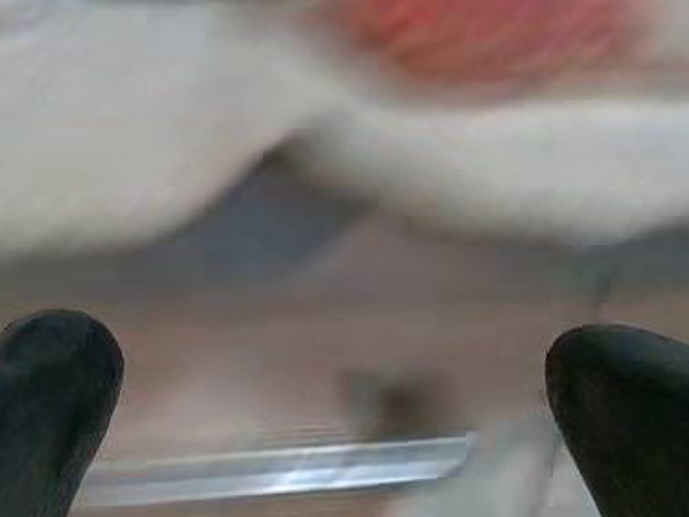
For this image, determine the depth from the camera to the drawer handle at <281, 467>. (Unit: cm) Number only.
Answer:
20.8
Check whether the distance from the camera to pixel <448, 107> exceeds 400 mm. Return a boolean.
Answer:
false
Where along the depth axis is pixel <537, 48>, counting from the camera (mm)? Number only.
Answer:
198
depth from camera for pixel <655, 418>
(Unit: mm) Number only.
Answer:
80
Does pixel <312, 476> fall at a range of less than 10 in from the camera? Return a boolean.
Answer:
true
